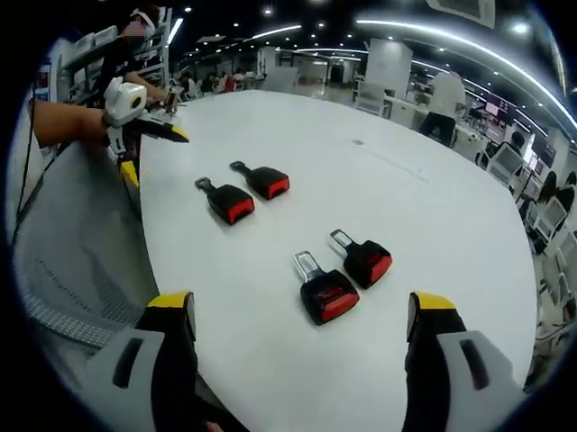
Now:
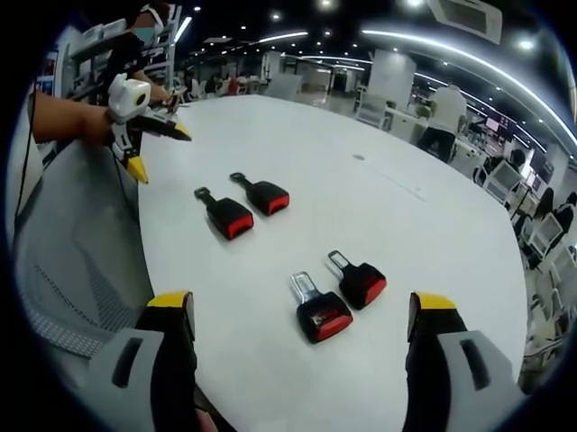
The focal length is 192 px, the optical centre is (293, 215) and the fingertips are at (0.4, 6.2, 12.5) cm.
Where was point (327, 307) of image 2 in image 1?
[332, 285]
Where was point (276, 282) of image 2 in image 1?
[279, 263]
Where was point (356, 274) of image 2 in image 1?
[360, 252]
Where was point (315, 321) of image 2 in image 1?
[319, 301]
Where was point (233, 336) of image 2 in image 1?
[236, 321]
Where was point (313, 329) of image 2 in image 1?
[318, 310]
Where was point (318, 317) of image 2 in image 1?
[322, 296]
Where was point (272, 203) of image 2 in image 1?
[272, 187]
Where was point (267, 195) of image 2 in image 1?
[267, 180]
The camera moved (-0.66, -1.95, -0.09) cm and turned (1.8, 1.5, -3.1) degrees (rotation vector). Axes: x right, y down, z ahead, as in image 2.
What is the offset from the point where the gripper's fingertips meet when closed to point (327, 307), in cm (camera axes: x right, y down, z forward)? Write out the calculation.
Same point in image 1: (332, 285)
Lens distortion: too large to triangulate
Estimated depth: about 19.6 cm
Right of the camera: about 3.8 cm
Down from the camera: about 10.4 cm
From the fingertips = (right, down, depth) - fingertips = (3.8, 10.4, 19.6) - (0.4, 6.2, 12.5) = (3.4, 4.2, 7.1) cm
Between the fingers? no
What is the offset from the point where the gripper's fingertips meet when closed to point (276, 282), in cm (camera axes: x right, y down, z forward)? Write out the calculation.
Same point in image 1: (279, 263)
Lens distortion: too large to triangulate
Estimated depth: about 24.6 cm
Right of the camera: about -2.3 cm
Down from the camera: about 9.0 cm
From the fingertips = (right, down, depth) - fingertips = (-2.3, 9.0, 24.6) - (0.4, 6.2, 12.5) = (-2.7, 2.8, 12.1) cm
Between the fingers? no
